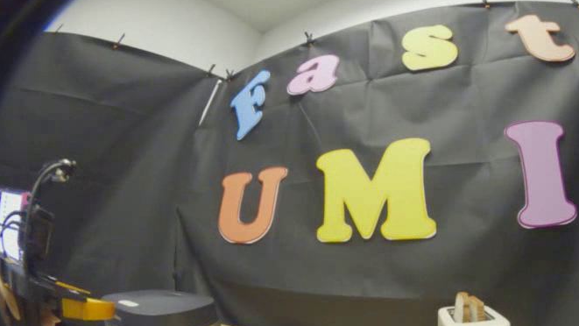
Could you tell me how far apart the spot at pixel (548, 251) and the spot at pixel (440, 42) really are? Roughly 82.1 cm.
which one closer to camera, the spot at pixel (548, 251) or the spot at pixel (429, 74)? The closer one is the spot at pixel (548, 251).
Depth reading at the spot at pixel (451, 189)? 60.1 cm from the camera.
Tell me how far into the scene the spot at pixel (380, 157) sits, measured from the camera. Around 76.8 cm.
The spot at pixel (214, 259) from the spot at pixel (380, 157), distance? 72.9 cm
